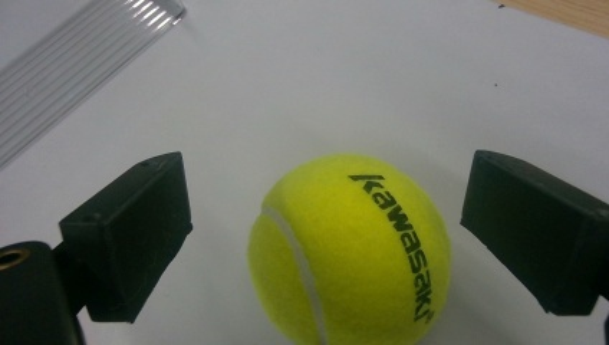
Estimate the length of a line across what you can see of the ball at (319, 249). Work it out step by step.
True size: about 6.0 cm
Endpoints: (249, 249), (450, 249)
Size in the image = 450 - 249 = 201 px
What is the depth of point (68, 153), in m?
0.20
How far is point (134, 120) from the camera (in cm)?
20.3
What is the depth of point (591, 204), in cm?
6.4
